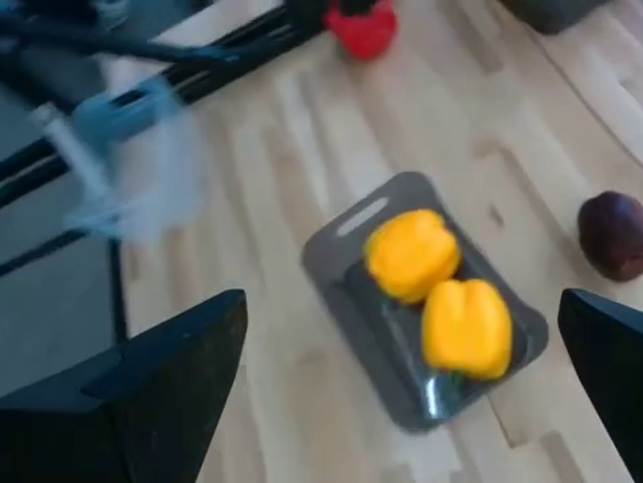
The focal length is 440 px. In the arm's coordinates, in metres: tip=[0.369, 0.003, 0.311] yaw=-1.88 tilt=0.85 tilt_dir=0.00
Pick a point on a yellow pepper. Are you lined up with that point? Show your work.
Yellow pepper: pixel (465, 313)
Spot straight below the gripper: (504, 407)
Offset right in the picture ≈ -0.018 m
Offset up in the picture ≈ 0.066 m
Picture right, in the arm's axes = (cos(yaw), sin(yaw)) = (cos(-1.88), sin(-1.88)) = (-0.304, -0.953)
Picture up, in the arm's axes = (-sin(yaw), cos(yaw)) = (0.953, -0.304)
Move = offset right × picture right + offset up × picture up = -0.018 × (-0.304, -0.953) + 0.066 × (0.953, -0.304) = (0.068, -0.003) m
New position = tip + move = (0.369, 0.003) + (0.068, -0.003) = (0.437, 0.000) m
Length of the move = √(0.068² + (-0.003)²) = 0.068 m
Lined up (within 0.02 m)? 0.068 ≥ 0.02, so no
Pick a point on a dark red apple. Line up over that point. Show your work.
Dark red apple: pixel (623, 235)
Spot straight below the gripper: (504, 407)
Offset right in the picture ≈ 0.113 m
Offset up in the picture ≈ 0.124 m
Picture right, in the arm's axes = (cos(yaw), sin(yaw)) = (cos(-1.88), sin(-1.88)) = (-0.304, -0.953)
Picture up, in the arm's axes = (-sin(yaw), cos(yaw)) = (0.953, -0.304)
Move = offset right × picture right + offset up × picture up = 0.113 × (-0.304, -0.953) + 0.124 × (0.953, -0.304) = (0.084, -0.145) m
New position = tip + move = (0.369, 0.003) + (0.084, -0.145) = (0.453, -0.142) m
Length of the move = √(0.084² + (-0.145)²) = 0.168 m
Lined up before the move (within 0.02 m)? 0.168 ≥ 0.02, so no
